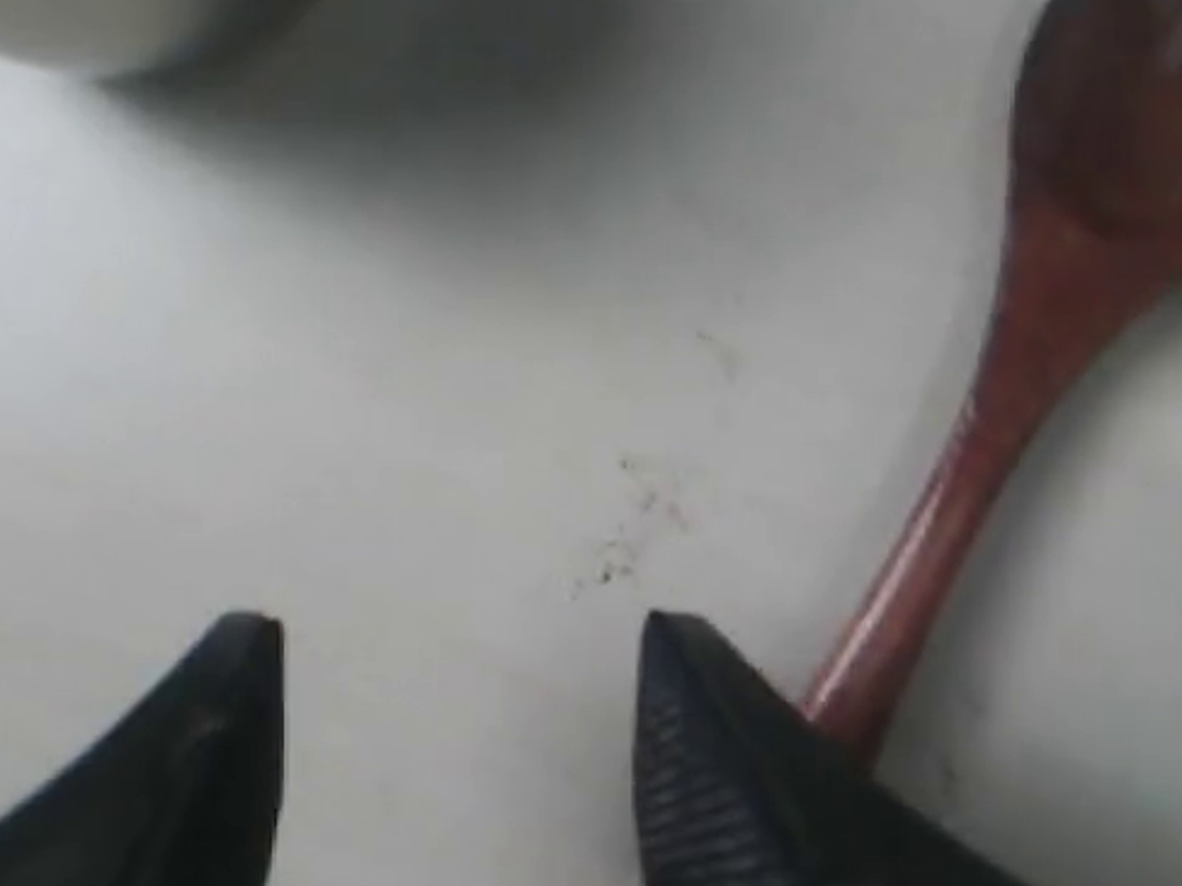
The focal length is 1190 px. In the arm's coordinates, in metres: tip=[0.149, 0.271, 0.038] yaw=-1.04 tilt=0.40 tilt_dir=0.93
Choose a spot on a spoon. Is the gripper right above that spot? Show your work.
Spoon: pixel (1132, 125)
Where the gripper would land: (517, 613)
Gap right in the picture ≈ 0.075 m
Gap up in the picture ≈ 0.065 m
Picture right, in the arm's axes = (cos(yaw), sin(yaw)) = (cos(-1.04), sin(-1.04)) = (0.506, -0.862)
Picture up, in the arm's axes = (-sin(yaw), cos(yaw)) = (0.862, 0.506)
Move = gap right × picture right + gap up × picture up = 0.075 × (0.506, -0.862) + 0.065 × (0.862, 0.506) = (0.094, -0.032) m
Target = tip + move = (0.149, 0.271) + (0.094, -0.032) = (0.243, 0.239) m
Distance to move = √(0.094² + (-0.032)²) = 0.099 m
Lined up (within 0.02 m)? 0.099 ≥ 0.02, so no
